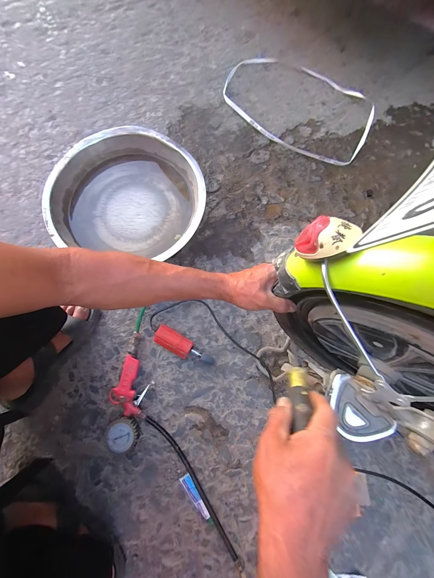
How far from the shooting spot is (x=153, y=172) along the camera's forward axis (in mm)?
602

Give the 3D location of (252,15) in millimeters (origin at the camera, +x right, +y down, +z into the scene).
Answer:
(123, -1015, 847)

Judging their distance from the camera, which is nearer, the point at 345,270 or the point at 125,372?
the point at 345,270

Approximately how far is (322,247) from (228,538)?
60.4cm

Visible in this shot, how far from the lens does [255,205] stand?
64.6 centimetres

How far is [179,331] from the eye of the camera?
1.784ft

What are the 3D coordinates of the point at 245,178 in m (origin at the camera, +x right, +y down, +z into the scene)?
(0.078, -0.323, 0.667)

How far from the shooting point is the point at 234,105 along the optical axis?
0.73 m

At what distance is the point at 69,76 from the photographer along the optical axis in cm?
72.6

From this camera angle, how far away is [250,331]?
556 millimetres

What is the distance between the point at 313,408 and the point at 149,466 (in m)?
0.42

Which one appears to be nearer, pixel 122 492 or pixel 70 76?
pixel 122 492

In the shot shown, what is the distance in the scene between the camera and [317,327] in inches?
14.62

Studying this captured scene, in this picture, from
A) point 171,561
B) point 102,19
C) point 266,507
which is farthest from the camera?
point 102,19

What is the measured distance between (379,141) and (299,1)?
2.263 feet

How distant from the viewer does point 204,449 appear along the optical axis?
49.0 centimetres

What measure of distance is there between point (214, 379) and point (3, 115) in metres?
1.04

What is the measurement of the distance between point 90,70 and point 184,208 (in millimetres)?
664

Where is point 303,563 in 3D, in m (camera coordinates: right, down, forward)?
(0.064, 0.212, 0.177)

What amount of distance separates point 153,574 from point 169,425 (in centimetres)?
26.9

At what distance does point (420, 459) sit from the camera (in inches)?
20.38

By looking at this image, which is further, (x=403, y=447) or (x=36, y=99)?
(x=36, y=99)

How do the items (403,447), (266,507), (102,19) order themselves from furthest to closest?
1. (102,19)
2. (403,447)
3. (266,507)
